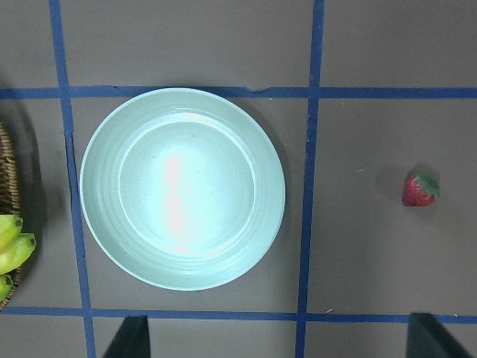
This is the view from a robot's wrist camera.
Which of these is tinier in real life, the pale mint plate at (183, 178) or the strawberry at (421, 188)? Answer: strawberry
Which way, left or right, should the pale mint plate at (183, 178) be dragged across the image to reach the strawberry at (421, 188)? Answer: right
